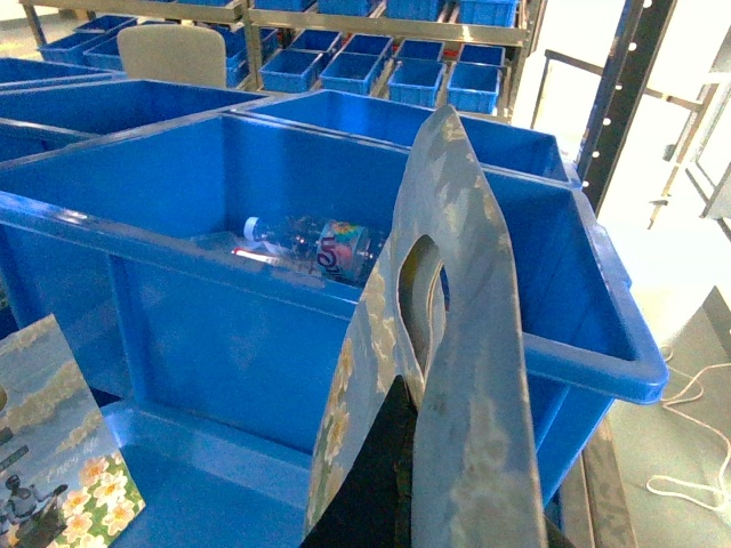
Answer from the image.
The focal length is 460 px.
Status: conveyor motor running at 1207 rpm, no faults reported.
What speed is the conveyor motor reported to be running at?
The conveyor motor is running at 1207 rpm.
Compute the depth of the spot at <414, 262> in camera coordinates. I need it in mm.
112 millimeters
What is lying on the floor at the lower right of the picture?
A white cord
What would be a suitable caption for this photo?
A patterned bag with a handle hole is held up in front of blue plastic bins.
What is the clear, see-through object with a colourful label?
A plastic bottle
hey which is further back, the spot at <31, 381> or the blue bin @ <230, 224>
The blue bin @ <230, 224>
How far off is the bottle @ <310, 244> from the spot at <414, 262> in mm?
447 millimeters
